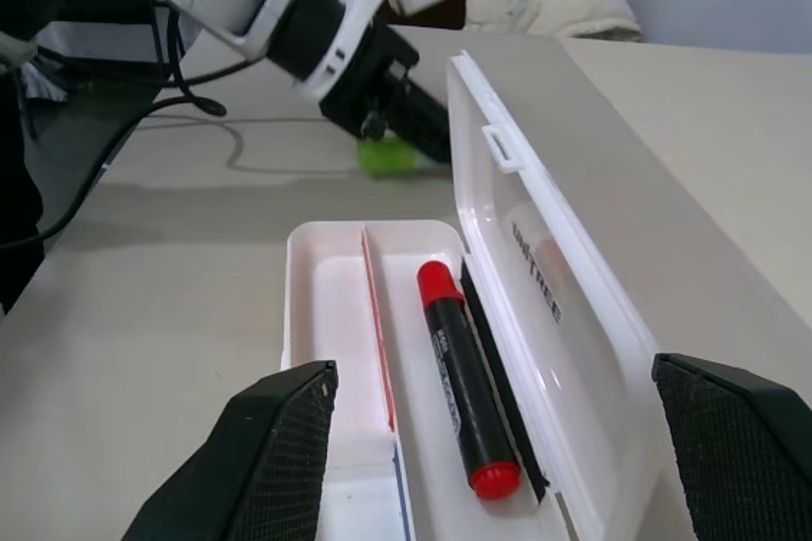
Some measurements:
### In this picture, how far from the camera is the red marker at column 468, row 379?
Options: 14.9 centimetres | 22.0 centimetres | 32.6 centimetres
22.0 centimetres

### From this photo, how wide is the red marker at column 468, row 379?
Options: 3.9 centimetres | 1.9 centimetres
1.9 centimetres

